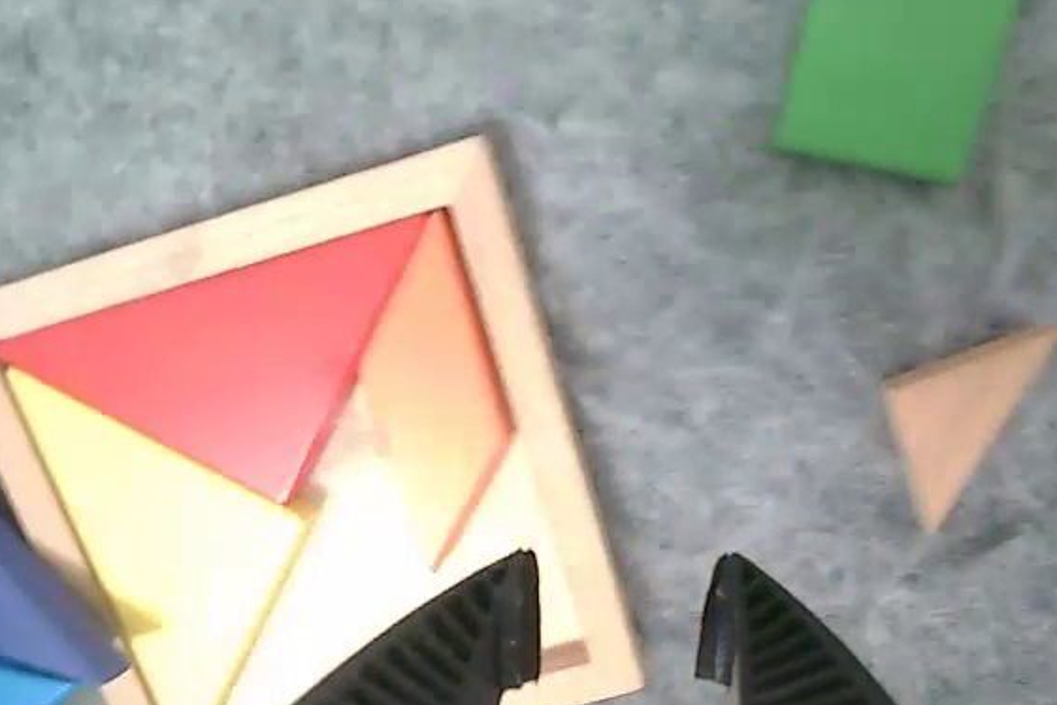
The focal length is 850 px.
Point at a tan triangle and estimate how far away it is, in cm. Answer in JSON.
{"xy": [963, 415], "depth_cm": 17.3}
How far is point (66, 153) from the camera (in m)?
0.179
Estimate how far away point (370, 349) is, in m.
0.176
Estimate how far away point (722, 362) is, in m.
0.182
